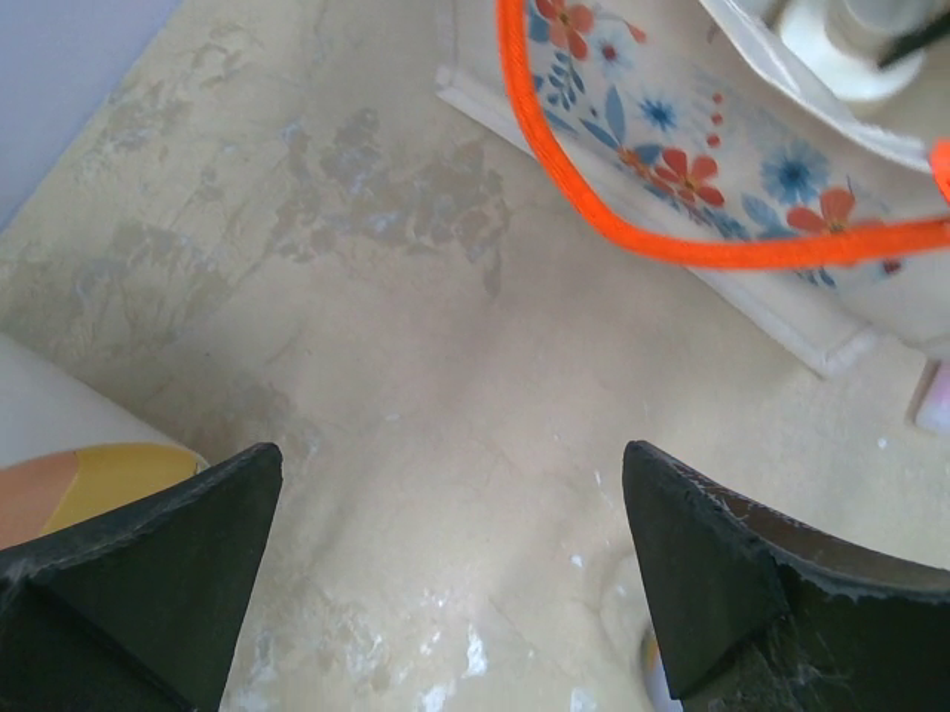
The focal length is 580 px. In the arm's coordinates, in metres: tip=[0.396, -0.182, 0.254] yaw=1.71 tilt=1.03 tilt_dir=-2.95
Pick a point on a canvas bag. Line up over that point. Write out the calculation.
Canvas bag: pixel (680, 89)
Spot straight below the gripper: (497, 470)
Gap right in the image ≈ 0.094 m
Gap up in the image ≈ 0.172 m
Image right, in the arm's axes = (cos(yaw), sin(yaw)) = (cos(1.71), sin(1.71)) = (-0.139, 0.990)
Image up, in the arm's axes = (-sin(yaw), cos(yaw)) = (-0.990, -0.139)
Move = gap right × image right + gap up × image up = 0.094 × (-0.139, 0.990) + 0.172 × (-0.990, -0.139) = (-0.183, 0.069) m
Target = tip + move = (0.396, -0.182) + (-0.183, 0.069) = (0.213, -0.113) m
Length of the move = √((-0.183)² + 0.069²) = 0.196 m
Lined up before moving (within 0.02 m)? 0.196 ≥ 0.02, so no
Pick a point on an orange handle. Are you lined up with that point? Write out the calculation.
Orange handle: pixel (885, 241)
Spot straight below the gripper: (497, 470)
Gap right in the image ≈ 0.147 m
Gap up in the image ≈ 0.076 m
Image right, in the arm's axes = (cos(yaw), sin(yaw)) = (cos(1.71), sin(1.71)) = (-0.139, 0.990)
Image up, in the arm's axes = (-sin(yaw), cos(yaw)) = (-0.990, -0.139)
Move = gap right × image right + gap up × image up = 0.147 × (-0.139, 0.990) + 0.076 × (-0.990, -0.139) = (-0.096, 0.135) m
Target = tip + move = (0.396, -0.182) + (-0.096, 0.135) = (0.300, -0.047) m
Length of the move = √((-0.096)² + 0.135²) = 0.166 m
Lined up (within 0.02 m)? 0.166 ≥ 0.02, so no
